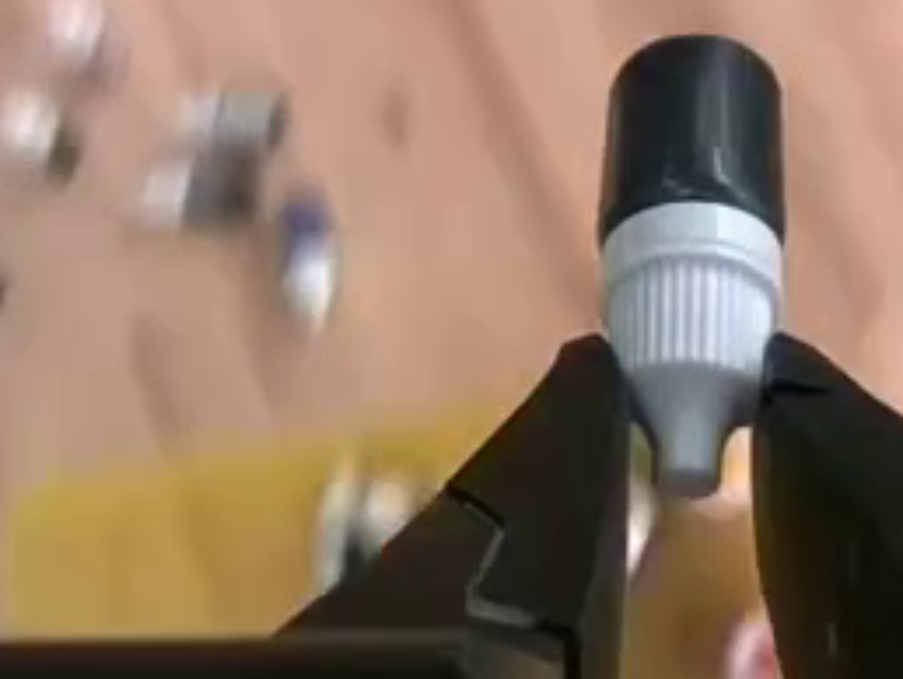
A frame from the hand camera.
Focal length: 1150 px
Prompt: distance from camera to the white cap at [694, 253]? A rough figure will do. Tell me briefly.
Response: The z-distance from the camera to the white cap at [694, 253] is 4 inches.

